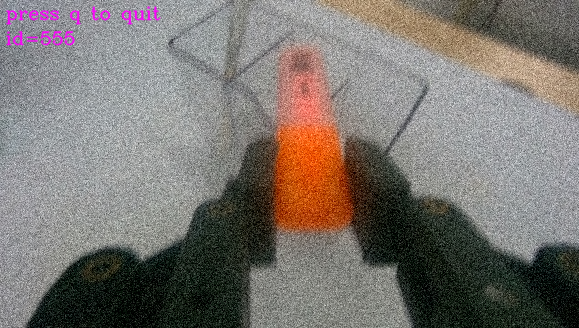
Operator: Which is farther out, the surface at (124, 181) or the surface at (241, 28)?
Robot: the surface at (124, 181)
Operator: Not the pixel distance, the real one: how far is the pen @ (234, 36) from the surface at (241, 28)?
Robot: 0.7 cm
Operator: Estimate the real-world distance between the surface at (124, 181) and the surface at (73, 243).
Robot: 5.4 cm
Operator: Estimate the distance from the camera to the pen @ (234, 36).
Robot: 18.6 cm
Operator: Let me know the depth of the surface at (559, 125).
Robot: 27.0 cm
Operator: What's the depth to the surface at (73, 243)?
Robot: 20.2 cm
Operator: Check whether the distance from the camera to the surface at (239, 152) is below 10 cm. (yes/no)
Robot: no
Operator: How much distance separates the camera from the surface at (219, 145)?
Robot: 21.8 cm
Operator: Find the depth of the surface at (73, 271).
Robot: 5.7 cm
